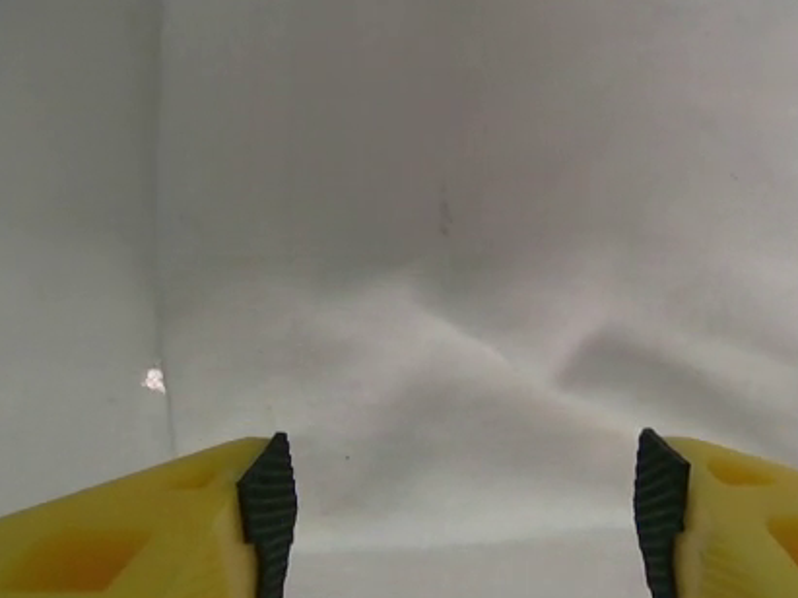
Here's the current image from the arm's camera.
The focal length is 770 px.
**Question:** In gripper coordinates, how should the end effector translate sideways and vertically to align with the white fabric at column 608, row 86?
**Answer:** Shift 2.4 centimeters to the right and 3.2 centimeters up.

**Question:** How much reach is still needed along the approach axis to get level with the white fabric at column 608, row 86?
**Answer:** Around 5.3 centimeters to go.

